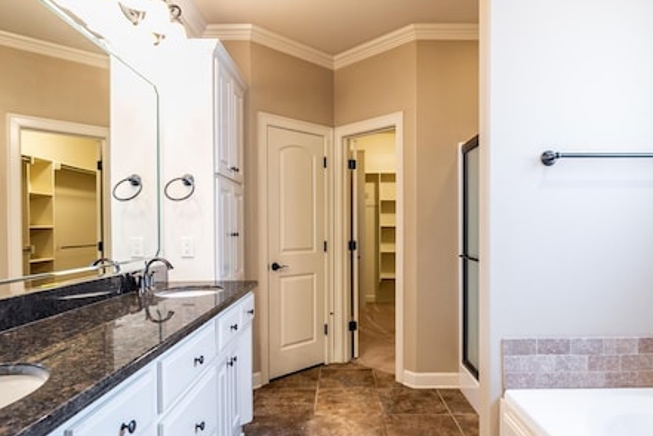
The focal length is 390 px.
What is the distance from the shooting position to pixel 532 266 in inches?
64.0

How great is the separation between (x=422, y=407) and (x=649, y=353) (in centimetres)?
134

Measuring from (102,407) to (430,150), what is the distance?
2522mm

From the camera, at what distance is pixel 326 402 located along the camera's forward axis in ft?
8.42

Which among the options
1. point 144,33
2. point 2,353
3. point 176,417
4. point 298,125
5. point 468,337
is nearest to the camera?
point 2,353

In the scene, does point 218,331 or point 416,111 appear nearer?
point 218,331

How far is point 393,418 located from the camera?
7.63 feet

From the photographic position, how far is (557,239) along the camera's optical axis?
1.62 meters

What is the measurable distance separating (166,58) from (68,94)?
32.5 inches

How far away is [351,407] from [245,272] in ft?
3.89

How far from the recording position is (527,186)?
1631mm

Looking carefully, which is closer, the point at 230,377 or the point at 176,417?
the point at 176,417

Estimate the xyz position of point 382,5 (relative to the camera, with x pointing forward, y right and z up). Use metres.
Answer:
(2.63, 0.38, 1.39)

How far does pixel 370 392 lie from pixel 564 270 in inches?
64.5

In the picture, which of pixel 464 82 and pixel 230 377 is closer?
pixel 230 377

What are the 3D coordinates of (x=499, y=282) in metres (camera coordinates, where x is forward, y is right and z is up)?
(1.63, 0.74, -0.28)

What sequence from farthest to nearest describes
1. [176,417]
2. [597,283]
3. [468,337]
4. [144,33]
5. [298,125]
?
[298,125] > [468,337] > [144,33] > [597,283] > [176,417]

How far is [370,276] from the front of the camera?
19.3ft

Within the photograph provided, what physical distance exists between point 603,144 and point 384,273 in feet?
15.3

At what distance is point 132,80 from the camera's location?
2.04 metres

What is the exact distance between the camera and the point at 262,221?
2.95 metres

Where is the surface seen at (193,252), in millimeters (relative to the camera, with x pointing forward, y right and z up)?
(2254, -752, -204)

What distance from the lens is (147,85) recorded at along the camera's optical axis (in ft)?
7.16
